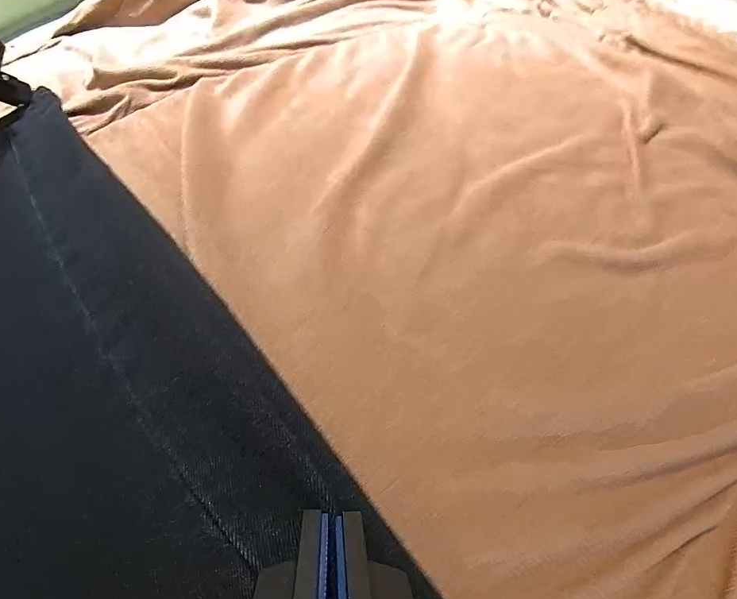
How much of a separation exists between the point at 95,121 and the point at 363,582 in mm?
367

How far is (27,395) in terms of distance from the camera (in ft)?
0.536

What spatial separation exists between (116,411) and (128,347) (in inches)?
1.03

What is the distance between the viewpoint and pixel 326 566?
91 millimetres

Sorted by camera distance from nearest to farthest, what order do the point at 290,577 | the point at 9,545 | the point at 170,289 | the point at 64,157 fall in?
1. the point at 290,577
2. the point at 9,545
3. the point at 170,289
4. the point at 64,157

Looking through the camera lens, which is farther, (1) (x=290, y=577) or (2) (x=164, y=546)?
(2) (x=164, y=546)

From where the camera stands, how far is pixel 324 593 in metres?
0.081

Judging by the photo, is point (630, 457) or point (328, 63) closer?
point (630, 457)

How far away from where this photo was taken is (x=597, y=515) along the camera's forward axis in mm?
143

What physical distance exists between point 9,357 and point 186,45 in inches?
13.26

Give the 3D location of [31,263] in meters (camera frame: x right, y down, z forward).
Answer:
(-0.163, -0.026, 0.209)

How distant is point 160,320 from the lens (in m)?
0.178

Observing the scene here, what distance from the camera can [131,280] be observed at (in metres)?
0.193

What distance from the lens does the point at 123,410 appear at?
15.7 centimetres

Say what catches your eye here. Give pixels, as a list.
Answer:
- blanket (574, 263)

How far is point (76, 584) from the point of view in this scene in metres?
0.120

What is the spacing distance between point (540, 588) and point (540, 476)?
1.45 inches

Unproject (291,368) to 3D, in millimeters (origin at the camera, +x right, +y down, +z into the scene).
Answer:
(-27, 24, 179)
